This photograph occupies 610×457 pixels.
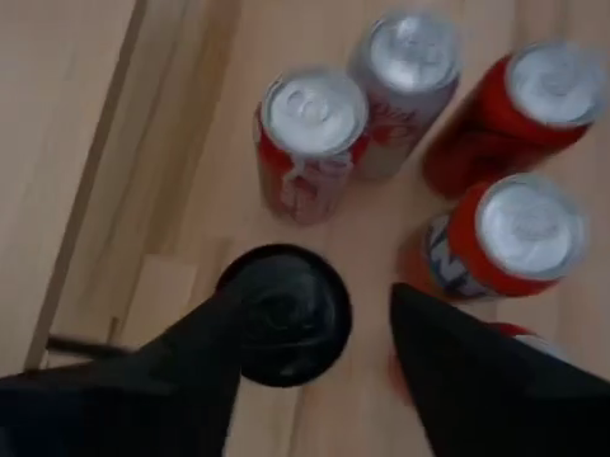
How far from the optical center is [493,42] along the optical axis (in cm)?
38.4

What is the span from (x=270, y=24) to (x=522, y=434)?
1.272ft

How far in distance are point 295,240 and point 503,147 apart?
0.519ft

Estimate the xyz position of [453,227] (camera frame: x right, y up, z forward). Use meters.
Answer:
(0.081, 0.000, 0.229)

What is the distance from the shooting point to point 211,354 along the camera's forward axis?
7.0 cm

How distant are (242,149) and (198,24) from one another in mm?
130

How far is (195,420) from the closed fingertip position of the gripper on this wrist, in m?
0.053

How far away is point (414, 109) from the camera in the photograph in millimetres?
236

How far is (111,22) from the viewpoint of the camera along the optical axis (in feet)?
0.662

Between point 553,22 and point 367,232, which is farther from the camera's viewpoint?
point 553,22

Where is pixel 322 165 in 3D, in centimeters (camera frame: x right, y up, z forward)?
(0.9, 3.4, 22.1)

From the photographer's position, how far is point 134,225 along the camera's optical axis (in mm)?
320

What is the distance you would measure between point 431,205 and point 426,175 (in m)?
0.024

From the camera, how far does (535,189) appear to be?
22.4cm

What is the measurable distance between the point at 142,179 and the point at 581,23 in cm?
42.4

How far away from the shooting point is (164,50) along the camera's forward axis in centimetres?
36.1

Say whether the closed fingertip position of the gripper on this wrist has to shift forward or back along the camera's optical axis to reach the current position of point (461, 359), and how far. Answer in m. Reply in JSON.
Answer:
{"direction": "back", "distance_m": 0.036}

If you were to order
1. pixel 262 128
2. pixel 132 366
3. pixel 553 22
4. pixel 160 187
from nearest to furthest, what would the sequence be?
1. pixel 132 366
2. pixel 262 128
3. pixel 160 187
4. pixel 553 22

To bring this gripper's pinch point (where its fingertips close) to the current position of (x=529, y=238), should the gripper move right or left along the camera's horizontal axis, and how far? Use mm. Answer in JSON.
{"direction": "right", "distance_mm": 110}

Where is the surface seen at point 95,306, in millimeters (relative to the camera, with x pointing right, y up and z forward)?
(-158, -59, 302)

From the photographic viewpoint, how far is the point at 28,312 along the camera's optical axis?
0.536 ft

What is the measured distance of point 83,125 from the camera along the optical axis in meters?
0.187

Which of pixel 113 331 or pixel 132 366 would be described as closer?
pixel 132 366

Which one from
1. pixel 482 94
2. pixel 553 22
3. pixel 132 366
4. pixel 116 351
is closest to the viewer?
pixel 132 366

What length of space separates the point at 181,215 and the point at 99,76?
146 millimetres

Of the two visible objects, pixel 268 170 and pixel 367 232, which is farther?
pixel 367 232

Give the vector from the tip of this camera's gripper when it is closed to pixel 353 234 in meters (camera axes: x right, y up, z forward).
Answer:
(0.034, 0.015, 0.221)
